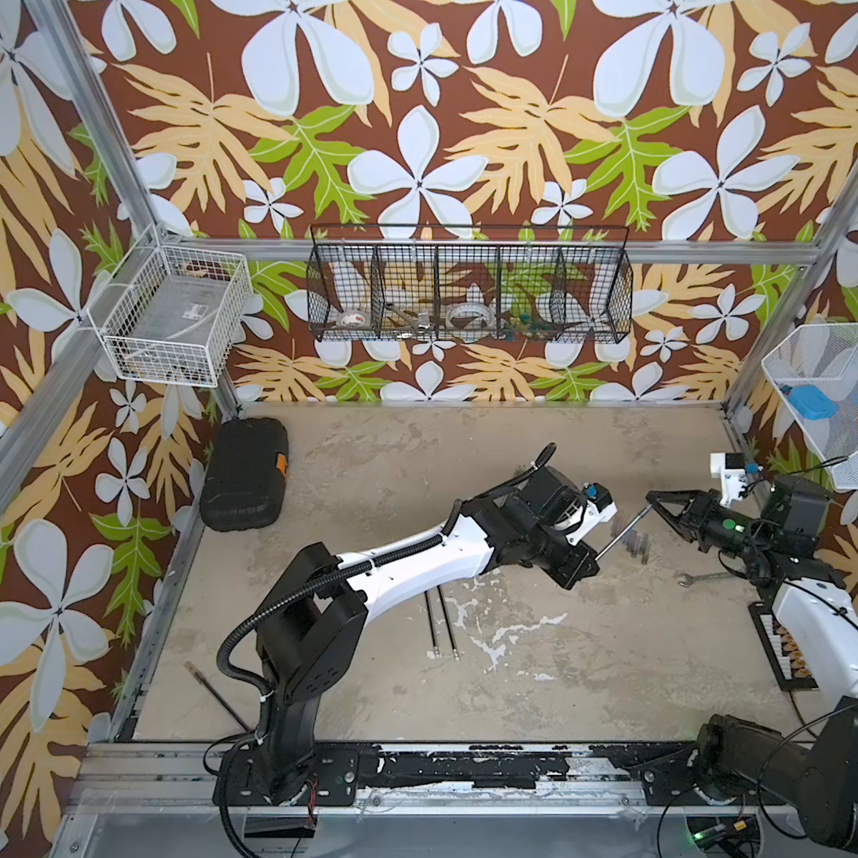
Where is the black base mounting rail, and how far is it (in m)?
(652, 775), 0.755 m
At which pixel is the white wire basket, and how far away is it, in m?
(179, 316), 0.869 m
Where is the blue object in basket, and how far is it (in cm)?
(814, 404), 86.9 cm
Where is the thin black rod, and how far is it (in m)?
(190, 666), 0.861 m
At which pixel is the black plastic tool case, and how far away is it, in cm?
(245, 478), 101.6 cm
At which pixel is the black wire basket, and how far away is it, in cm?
(547, 284), 99.2 cm
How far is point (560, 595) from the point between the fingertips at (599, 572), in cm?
15.5
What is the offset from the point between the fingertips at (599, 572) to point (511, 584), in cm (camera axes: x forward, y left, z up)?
14.9, 11.9, -5.5
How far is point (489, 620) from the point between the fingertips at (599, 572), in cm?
21.9
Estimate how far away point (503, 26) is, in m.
0.71
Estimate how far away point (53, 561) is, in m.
0.73
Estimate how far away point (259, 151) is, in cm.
83.7
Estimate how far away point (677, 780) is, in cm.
75.1
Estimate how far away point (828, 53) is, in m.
0.74
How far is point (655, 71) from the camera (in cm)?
75.0
